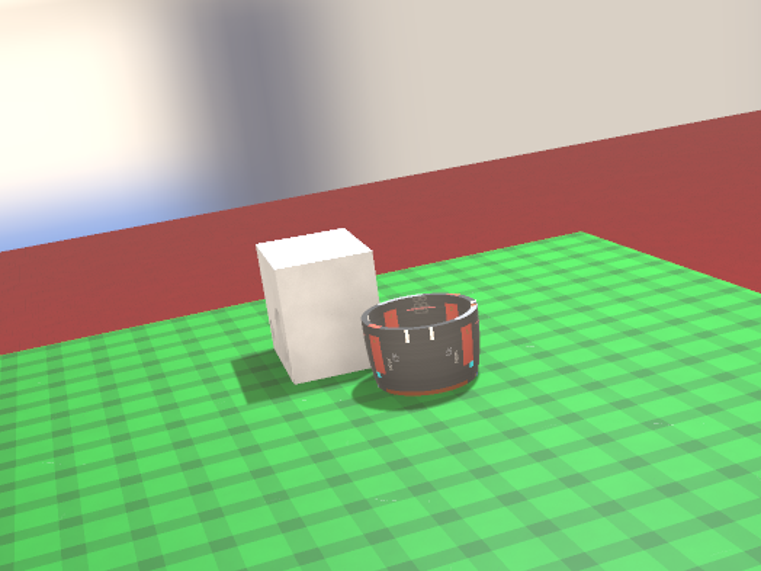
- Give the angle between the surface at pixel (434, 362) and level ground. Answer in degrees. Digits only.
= 85
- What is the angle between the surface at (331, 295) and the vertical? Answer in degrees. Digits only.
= 0
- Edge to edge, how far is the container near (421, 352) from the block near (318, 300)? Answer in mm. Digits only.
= 4
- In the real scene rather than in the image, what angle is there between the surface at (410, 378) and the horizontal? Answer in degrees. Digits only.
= 82
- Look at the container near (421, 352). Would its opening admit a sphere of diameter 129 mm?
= no
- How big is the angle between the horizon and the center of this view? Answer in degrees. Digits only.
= 15
